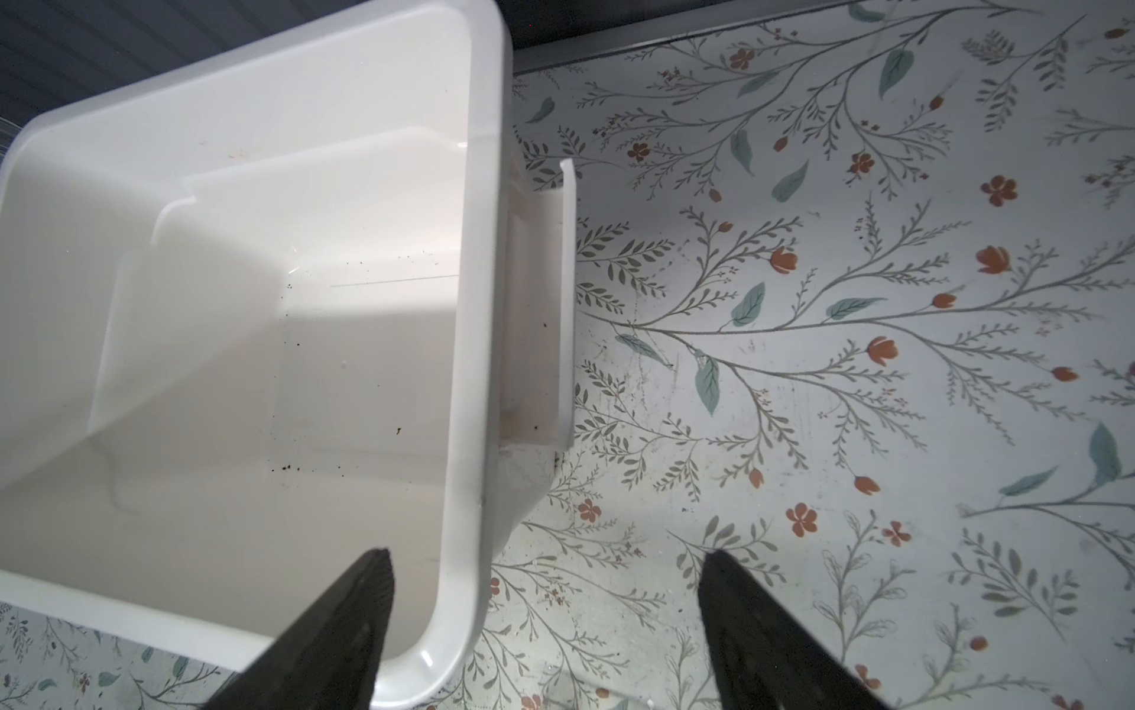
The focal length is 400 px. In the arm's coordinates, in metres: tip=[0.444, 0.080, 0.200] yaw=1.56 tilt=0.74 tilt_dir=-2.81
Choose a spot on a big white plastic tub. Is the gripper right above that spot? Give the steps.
Big white plastic tub: pixel (269, 242)
Going straight down, the gripper lands at: (622, 486)
Gap right in the image ≈ -0.286 m
Gap up in the image ≈ 0.186 m
Image right, in the arm's axes = (cos(yaw), sin(yaw)) = (cos(1.56), sin(1.56)) = (0.011, 1.000)
Image up, in the arm's axes = (-sin(yaw), cos(yaw)) = (-1.000, 0.011)
Move = gap right * image right + gap up * image up = -0.286 * (0.011, 1.000) + 0.186 * (-1.000, 0.011) = (-0.189, -0.284) m
Goal = tip + move = (0.444, 0.080) + (-0.189, -0.284) = (0.255, -0.204) m
Length of the move = sqrt((-0.189)^2 + (-0.284)^2) = 0.341 m
Lined up (within 0.02 m)? 0.341 >= 0.02, so no
